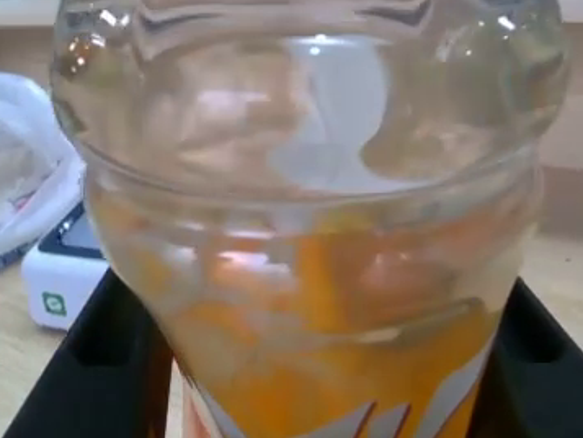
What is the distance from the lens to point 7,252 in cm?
46.1

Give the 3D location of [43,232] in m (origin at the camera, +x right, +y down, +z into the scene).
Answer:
(-0.229, 0.013, 0.476)

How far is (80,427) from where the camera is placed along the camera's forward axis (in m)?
0.069

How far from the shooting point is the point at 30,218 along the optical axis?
18.53 inches

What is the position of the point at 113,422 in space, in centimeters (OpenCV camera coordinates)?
(-2.4, 2.8, 7.0)

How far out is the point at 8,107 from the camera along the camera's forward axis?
0.590m

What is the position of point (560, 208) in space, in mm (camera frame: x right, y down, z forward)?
(242, -10, 492)

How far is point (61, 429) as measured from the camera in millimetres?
69

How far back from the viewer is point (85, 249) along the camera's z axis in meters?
0.367

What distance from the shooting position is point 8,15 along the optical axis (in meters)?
0.634

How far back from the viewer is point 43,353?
14.47 inches

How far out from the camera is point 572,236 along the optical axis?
0.454 metres
